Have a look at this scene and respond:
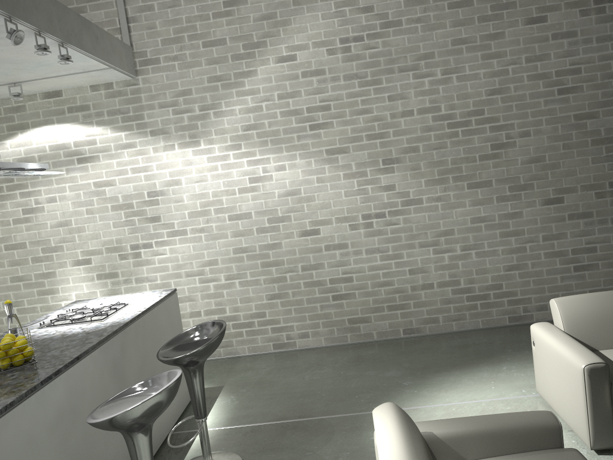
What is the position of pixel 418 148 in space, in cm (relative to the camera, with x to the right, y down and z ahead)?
(112, -81, 528)

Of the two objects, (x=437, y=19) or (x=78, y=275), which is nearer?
(x=437, y=19)

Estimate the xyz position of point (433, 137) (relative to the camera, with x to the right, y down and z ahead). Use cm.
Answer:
(126, -92, 526)

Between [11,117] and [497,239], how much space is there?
513cm

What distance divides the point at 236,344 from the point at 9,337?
300cm

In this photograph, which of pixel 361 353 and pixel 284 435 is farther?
pixel 361 353

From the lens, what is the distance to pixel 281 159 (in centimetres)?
537

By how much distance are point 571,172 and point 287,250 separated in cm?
292

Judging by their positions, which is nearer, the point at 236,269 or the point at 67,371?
the point at 67,371

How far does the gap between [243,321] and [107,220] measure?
1.77 m

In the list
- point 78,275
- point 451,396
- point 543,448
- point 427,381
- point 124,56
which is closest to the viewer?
point 543,448

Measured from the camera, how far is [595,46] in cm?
509

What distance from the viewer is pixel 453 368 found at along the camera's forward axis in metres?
4.50

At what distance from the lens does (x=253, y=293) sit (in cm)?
553

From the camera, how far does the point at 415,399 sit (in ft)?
13.1

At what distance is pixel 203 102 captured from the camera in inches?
211

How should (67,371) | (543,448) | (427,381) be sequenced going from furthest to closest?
(427,381)
(67,371)
(543,448)

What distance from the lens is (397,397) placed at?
407 cm

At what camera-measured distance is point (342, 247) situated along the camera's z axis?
17.8ft

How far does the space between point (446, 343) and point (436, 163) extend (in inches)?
69.6

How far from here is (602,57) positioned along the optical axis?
5.09m

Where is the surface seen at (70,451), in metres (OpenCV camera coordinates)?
(-1.17, 1.10, 2.64)

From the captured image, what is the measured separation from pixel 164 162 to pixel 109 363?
9.00 ft
